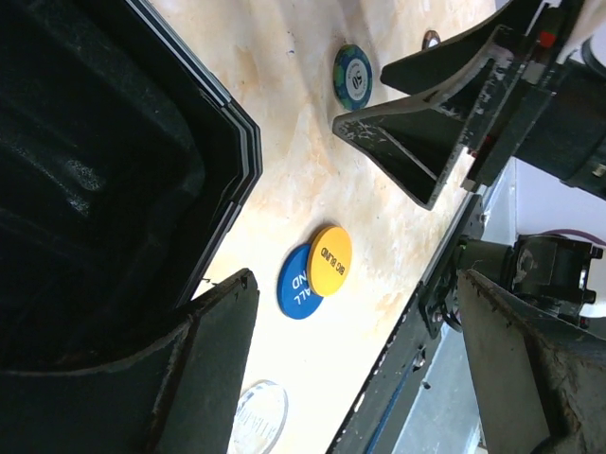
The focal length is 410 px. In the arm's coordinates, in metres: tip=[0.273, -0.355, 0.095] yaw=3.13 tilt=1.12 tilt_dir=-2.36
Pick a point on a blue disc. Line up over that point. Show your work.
Blue disc: at (295, 284)
Where the gripper would land: (209, 249)
Gap right in the image ~ 0.059 m
Gap up in the image ~ -0.032 m
Image right, in the arm's axes = (cos(yaw), sin(yaw)) = (cos(3.13), sin(3.13)) = (-1.000, 0.012)
Image up, in the arm's axes = (-sin(yaw), cos(yaw)) = (-0.012, -1.000)
Move = gap right * image right + gap up * image up = 0.059 * (-1.000, 0.012) + (-0.032) * (-0.012, -1.000) = (-0.059, 0.033) m
Goal = tip + move = (0.273, -0.355) + (-0.059, 0.033) = (0.214, -0.322) m
Distance to move = sqrt((-0.059)**2 + 0.033**2) = 0.068 m
Lined up before moving (within 0.02 m)? 0.068 >= 0.02, so no
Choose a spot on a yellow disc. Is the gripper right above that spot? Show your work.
Yellow disc: at (330, 261)
Where the gripper would land: (209, 249)
Gap right in the image ~ 0.090 m
Gap up in the image ~ -0.024 m
Image right, in the arm's axes = (cos(yaw), sin(yaw)) = (cos(3.13), sin(3.13)) = (-1.000, 0.012)
Image up, in the arm's axes = (-sin(yaw), cos(yaw)) = (-0.012, -1.000)
Move = gap right * image right + gap up * image up = 0.090 * (-1.000, 0.012) + (-0.024) * (-0.012, -1.000) = (-0.090, 0.025) m
Goal = tip + move = (0.273, -0.355) + (-0.090, 0.025) = (0.183, -0.330) m
Distance to move = sqrt((-0.090)**2 + 0.025**2) = 0.093 m
Lined up (within 0.02 m)? 0.093 >= 0.02, so no
